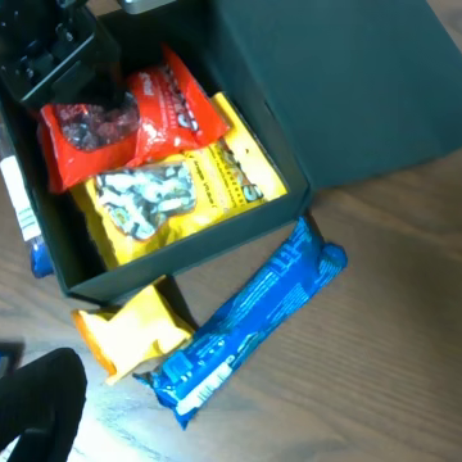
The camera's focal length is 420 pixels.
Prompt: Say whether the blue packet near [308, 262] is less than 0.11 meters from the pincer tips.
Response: no

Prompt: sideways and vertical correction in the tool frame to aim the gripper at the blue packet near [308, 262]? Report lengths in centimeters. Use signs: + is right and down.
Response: (2.2, 8.4)

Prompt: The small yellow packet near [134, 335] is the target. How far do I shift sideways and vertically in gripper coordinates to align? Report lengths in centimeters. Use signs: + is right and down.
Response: (-10.6, 12.6)

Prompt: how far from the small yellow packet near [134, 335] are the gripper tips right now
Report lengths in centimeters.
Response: 23.8

